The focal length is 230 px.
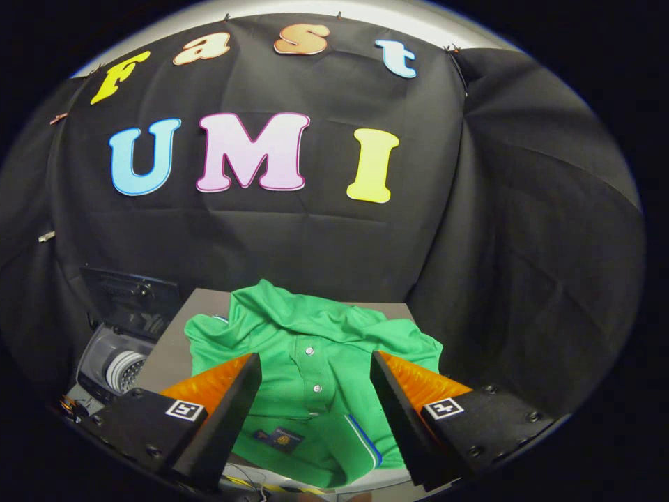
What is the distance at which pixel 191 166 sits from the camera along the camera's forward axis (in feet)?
1.959

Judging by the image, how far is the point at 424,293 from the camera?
896mm

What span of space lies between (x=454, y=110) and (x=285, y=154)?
68.0cm

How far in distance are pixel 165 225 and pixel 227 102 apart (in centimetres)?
53.6

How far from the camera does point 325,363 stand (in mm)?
201

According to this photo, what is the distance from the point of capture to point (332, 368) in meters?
0.194

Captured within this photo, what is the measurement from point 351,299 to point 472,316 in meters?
0.503

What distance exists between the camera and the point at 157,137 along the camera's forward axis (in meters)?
0.508

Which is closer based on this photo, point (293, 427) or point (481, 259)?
point (293, 427)

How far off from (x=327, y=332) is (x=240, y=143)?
687 millimetres

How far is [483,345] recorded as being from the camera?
59.8 centimetres

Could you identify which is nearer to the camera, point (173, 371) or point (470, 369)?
point (173, 371)

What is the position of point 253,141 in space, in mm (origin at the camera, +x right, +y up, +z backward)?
(-250, 406, -617)

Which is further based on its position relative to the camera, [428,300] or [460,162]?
[428,300]

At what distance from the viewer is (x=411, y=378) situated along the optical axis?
0.100m

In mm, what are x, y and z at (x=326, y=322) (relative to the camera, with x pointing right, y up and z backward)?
(-8, -93, -248)

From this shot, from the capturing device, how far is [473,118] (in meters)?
0.578
